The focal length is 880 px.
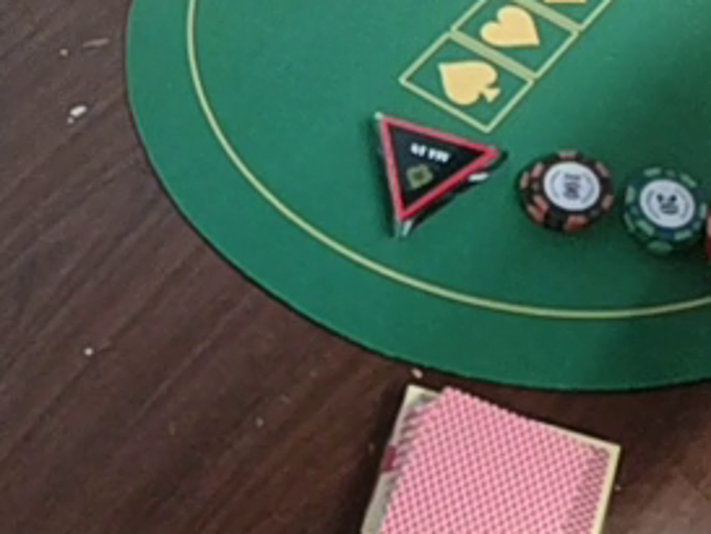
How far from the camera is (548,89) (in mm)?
443

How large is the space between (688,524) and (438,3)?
1.000 ft

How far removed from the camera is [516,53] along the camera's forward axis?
456mm

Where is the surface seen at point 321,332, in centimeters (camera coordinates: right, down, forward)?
(-1.5, 2.9, 39.2)

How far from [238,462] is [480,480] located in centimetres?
10.9

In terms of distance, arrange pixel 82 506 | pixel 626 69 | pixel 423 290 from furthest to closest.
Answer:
1. pixel 626 69
2. pixel 423 290
3. pixel 82 506

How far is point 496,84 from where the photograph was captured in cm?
44.7

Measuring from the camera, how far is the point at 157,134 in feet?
1.467

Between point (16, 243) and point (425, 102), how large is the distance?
219 millimetres

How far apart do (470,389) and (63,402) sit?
185 mm

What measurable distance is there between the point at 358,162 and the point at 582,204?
110 millimetres

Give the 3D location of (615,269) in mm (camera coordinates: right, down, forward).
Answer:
(120, 0, 394)

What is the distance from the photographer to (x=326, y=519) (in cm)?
35.3

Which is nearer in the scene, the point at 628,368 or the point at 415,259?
the point at 628,368

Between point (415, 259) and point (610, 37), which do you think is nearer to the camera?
point (415, 259)

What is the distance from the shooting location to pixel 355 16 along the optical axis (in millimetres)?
475

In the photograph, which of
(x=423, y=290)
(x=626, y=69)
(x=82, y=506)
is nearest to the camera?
(x=82, y=506)

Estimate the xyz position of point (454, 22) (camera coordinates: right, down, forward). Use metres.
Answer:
(0.051, -0.135, 0.468)

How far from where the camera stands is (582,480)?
0.319 metres

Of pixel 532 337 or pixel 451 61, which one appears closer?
pixel 532 337

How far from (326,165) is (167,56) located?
120 mm

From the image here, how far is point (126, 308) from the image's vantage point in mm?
405

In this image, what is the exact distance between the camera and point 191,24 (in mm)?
481
